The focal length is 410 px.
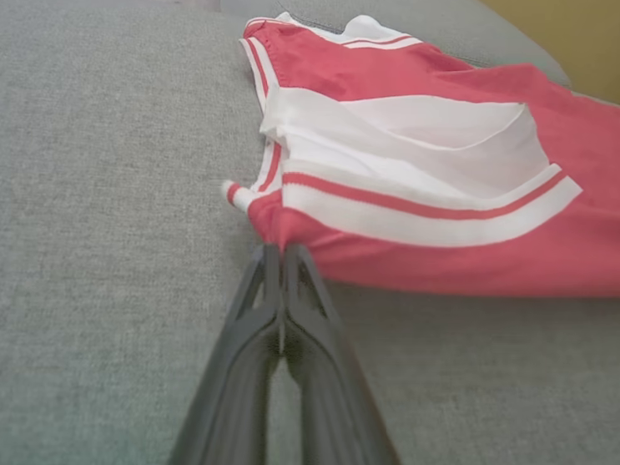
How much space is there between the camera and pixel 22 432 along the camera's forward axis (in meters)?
0.10

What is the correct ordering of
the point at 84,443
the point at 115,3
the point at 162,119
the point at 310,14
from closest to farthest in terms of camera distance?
the point at 84,443, the point at 162,119, the point at 115,3, the point at 310,14

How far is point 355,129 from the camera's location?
0.615ft

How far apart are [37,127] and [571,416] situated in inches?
9.23

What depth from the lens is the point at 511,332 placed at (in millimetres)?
164

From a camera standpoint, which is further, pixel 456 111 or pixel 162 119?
pixel 456 111

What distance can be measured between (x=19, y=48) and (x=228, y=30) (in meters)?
0.14

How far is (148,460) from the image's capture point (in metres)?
0.10

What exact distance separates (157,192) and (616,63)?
0.83 meters

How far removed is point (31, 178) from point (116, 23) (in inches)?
6.42

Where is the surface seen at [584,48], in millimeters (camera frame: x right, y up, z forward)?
(492, 332, 744)

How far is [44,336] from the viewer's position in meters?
0.11

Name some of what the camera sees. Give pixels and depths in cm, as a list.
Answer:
- garment (496, 157): 19.3 cm

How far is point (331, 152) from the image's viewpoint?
0.16 m

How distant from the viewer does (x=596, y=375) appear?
164mm

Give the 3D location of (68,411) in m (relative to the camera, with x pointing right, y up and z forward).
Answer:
(-0.063, -0.047, 0.101)

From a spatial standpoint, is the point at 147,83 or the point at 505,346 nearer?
the point at 505,346

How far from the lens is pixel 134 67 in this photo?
0.702ft
